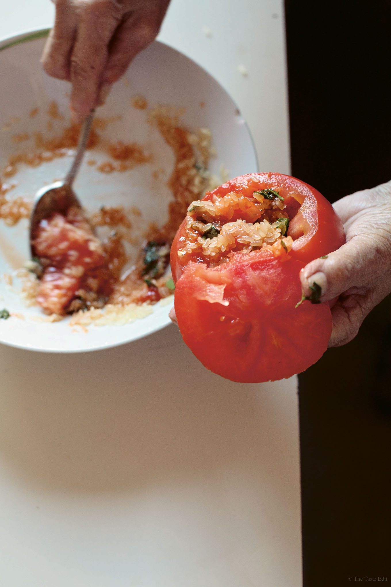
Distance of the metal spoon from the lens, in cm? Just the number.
47.1
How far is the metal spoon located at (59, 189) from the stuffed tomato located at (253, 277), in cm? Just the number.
22.2
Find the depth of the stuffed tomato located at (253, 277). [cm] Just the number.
30.2
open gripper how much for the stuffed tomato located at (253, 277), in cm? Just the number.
10.1
